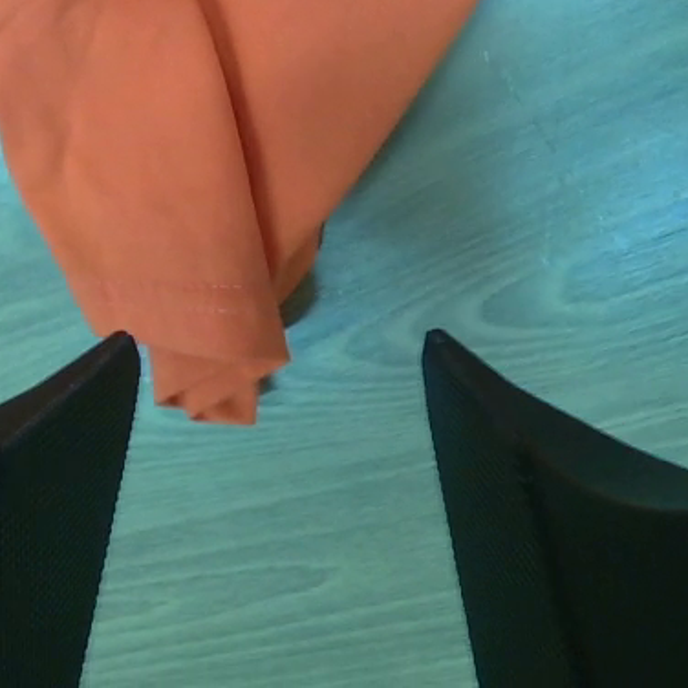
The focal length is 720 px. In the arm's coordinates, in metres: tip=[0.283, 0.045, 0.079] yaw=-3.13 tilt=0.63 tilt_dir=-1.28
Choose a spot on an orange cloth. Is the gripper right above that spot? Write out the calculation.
Orange cloth: at (196, 6)
Going straight down, the gripper lands at: (327, 260)
Offset right in the picture: about -0.031 m
Offset up in the picture: about 0.071 m
Picture right, in the arm's axes = (cos(yaw), sin(yaw)) = (cos(-3.13), sin(-3.13)) = (-1.000, -0.012)
Picture up, in the arm's axes = (-sin(yaw), cos(yaw)) = (0.012, -1.000)
Move = offset right * picture right + offset up * picture up = -0.031 * (-1.000, -0.012) + 0.071 * (0.012, -1.000) = (0.032, -0.071) m
New position = tip + move = (0.283, 0.045) + (0.032, -0.071) = (0.315, -0.026) m
Distance to move = sqrt(0.032^2 + (-0.071)^2) = 0.078 m
Lined up (within 0.02 m)? 0.078 >= 0.02, so no
